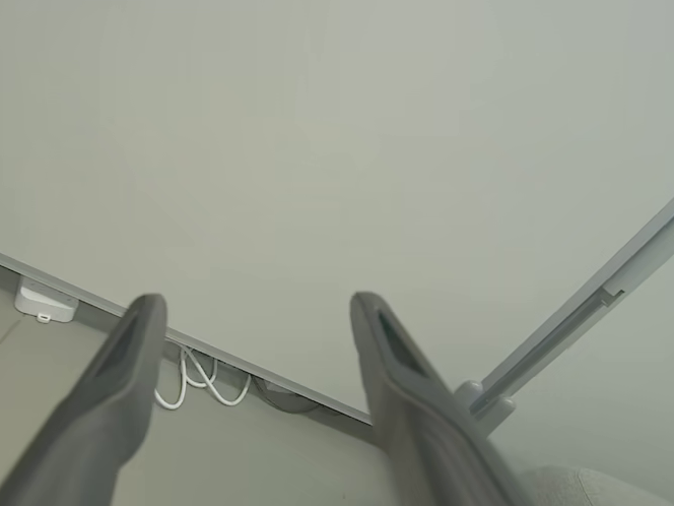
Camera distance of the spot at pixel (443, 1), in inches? It's roughly 23.9 inches from the lens.
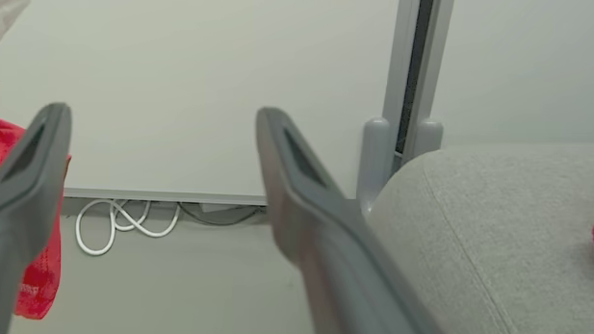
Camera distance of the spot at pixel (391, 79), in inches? It's roughly 31.0 inches from the lens.
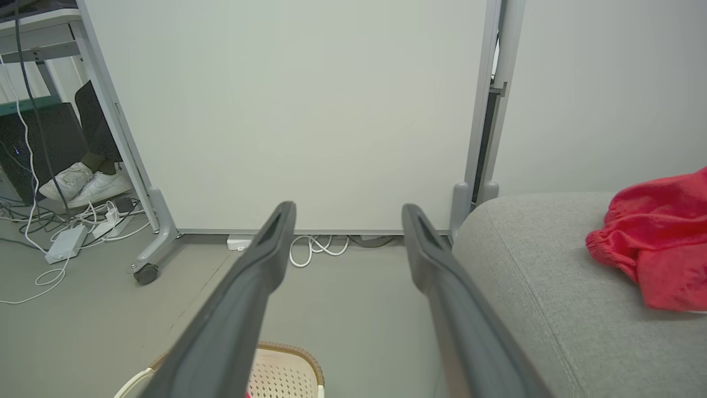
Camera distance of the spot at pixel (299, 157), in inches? It's roughly 30.0 inches from the lens.
